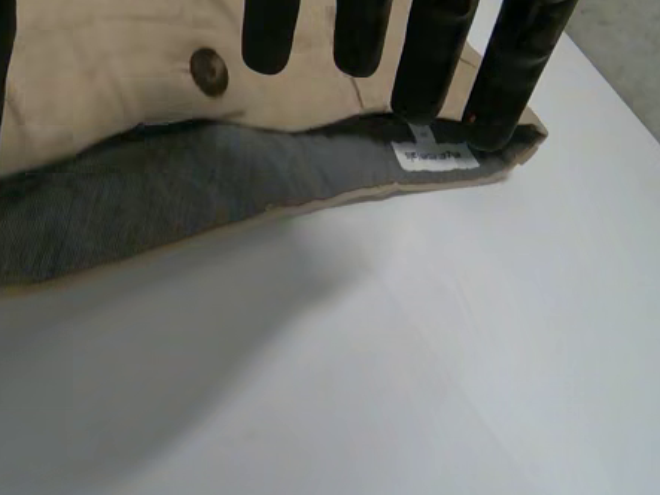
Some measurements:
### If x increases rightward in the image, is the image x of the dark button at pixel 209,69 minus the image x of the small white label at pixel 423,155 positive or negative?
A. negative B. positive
A

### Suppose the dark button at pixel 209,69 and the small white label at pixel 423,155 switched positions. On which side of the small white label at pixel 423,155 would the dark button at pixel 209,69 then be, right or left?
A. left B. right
B

